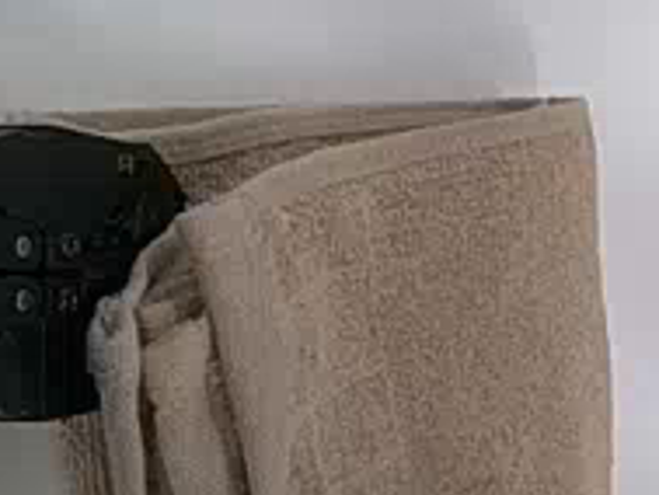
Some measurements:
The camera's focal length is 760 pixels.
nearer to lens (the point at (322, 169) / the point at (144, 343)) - the point at (144, 343)
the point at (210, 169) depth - 8.1 inches
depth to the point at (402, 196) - 8.5 inches
